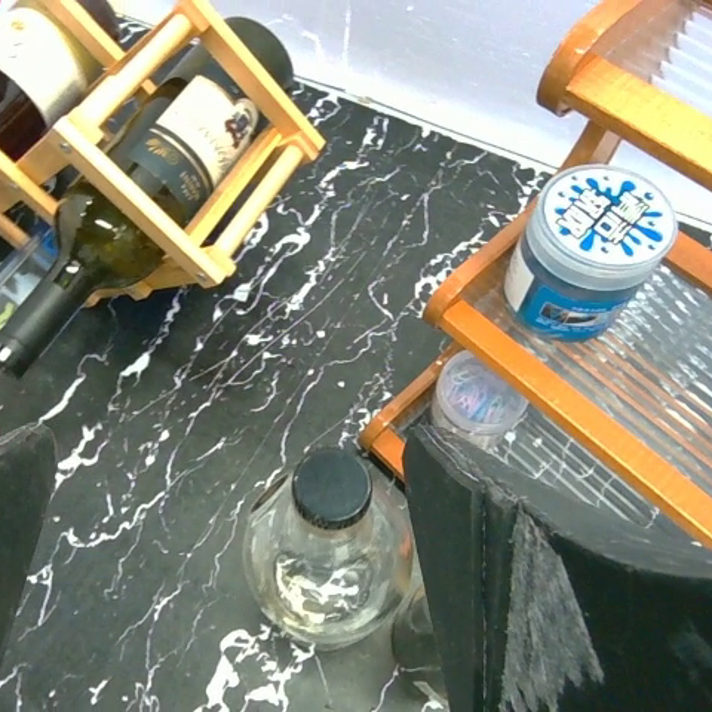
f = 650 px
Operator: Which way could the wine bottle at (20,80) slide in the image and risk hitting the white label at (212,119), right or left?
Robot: right
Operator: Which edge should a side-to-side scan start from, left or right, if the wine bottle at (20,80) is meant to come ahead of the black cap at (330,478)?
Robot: left
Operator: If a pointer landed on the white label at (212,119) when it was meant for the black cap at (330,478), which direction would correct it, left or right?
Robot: right
